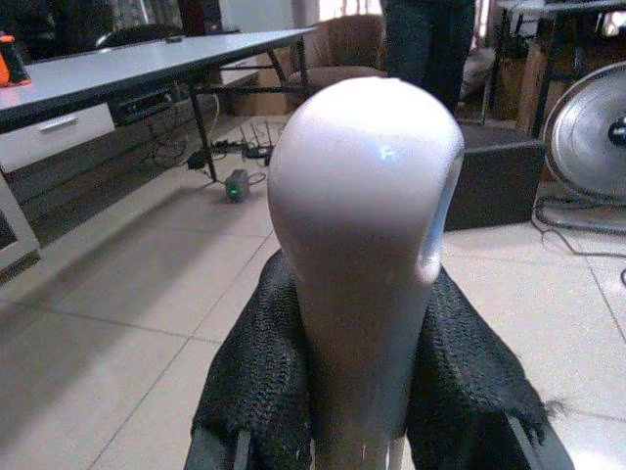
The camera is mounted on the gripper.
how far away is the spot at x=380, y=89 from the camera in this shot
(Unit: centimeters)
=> Somewhere near 6.4 centimeters.
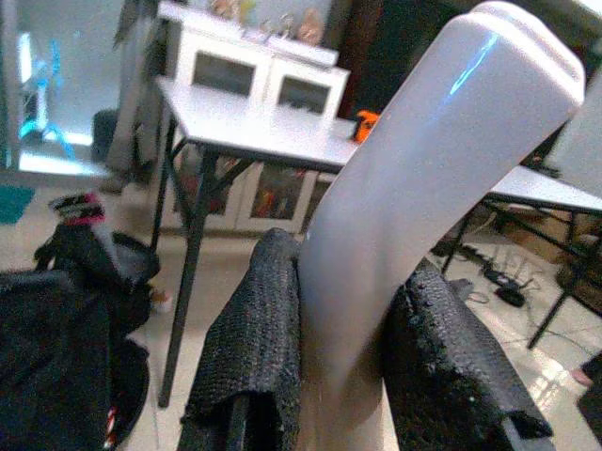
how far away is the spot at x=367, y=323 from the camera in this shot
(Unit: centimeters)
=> Somewhere near 7.2 centimeters.
